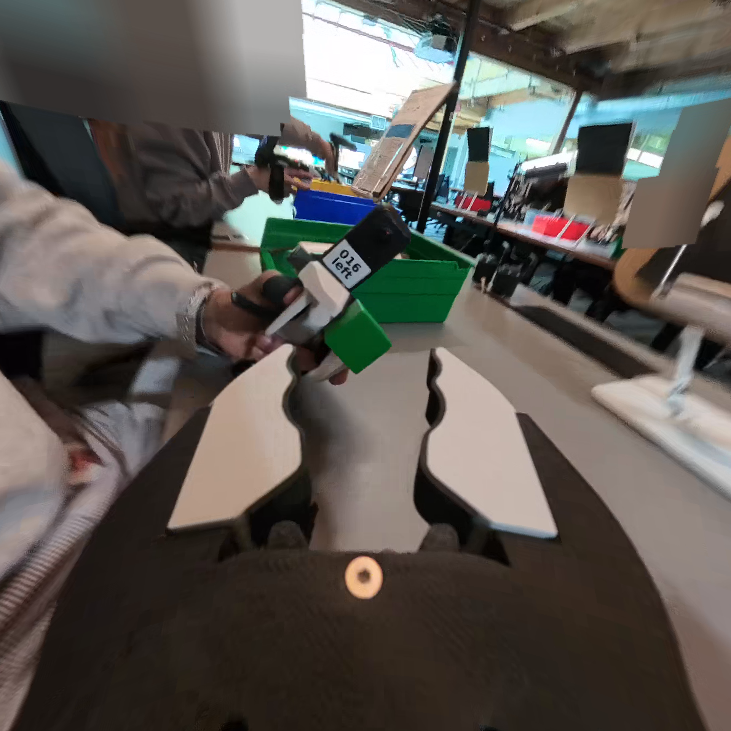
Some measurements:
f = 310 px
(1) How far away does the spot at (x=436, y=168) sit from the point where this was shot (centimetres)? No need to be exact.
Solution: 153 cm.
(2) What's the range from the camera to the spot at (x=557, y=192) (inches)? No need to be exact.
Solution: 109 in.
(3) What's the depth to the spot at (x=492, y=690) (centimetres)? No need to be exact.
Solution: 4 cm.
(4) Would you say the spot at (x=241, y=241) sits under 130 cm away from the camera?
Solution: Yes.
